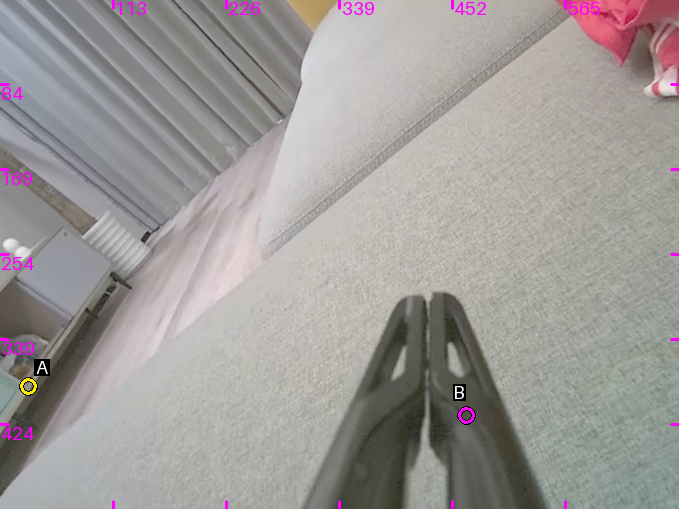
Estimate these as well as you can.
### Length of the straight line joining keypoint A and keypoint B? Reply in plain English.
The Euclidean distance from keypoint A to keypoint B measures 2.66m.

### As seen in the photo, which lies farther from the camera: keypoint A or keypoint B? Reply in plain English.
Comparing keypoint B and keypoint A, the more distant object is keypoint A.

